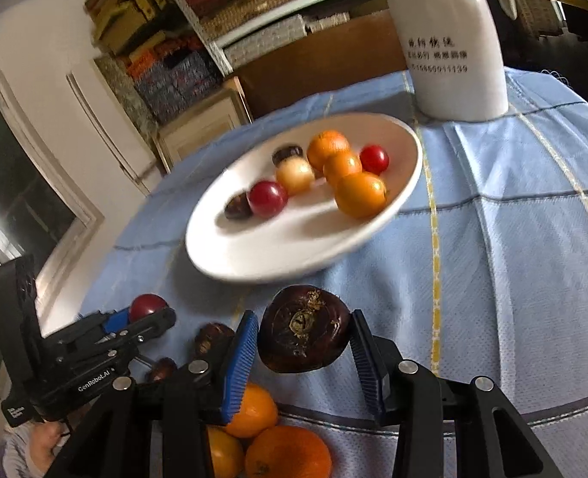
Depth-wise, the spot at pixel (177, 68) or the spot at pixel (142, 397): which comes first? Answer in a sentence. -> Pretty sure it's the spot at pixel (142, 397).
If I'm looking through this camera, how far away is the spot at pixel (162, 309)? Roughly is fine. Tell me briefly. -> Close to 19 centimeters.
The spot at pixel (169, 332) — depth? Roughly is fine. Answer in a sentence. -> It's 24 centimeters away.
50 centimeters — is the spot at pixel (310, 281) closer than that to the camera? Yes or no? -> yes
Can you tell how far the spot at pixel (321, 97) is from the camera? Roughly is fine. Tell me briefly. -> Depth: 53 centimeters.
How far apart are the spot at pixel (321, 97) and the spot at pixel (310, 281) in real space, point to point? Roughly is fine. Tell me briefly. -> Around 48 centimeters.
